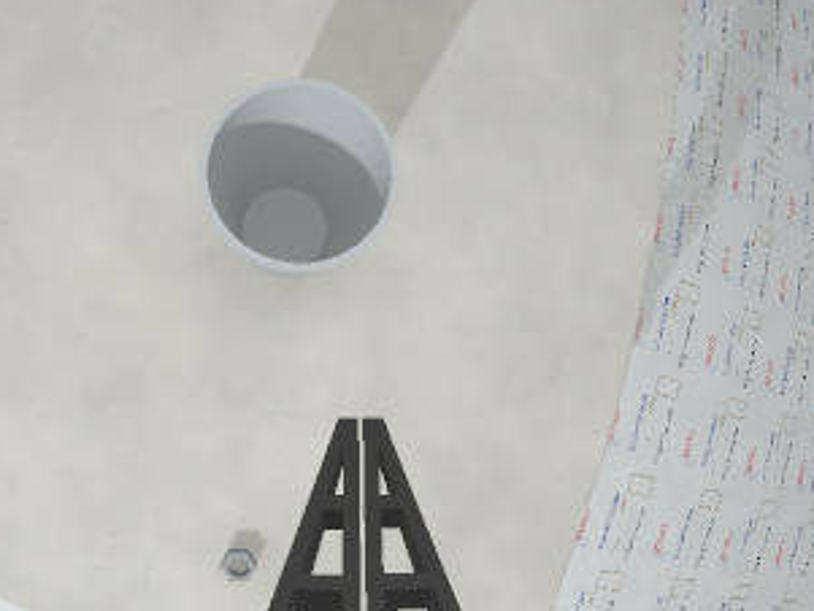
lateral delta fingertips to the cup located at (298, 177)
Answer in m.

0.030 metres left

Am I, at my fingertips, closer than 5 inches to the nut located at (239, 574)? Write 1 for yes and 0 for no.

0

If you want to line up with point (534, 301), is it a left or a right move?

right

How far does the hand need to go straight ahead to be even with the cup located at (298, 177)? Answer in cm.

roughly 17.6 centimetres

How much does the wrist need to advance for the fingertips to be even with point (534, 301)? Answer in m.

roughly 0.159 metres

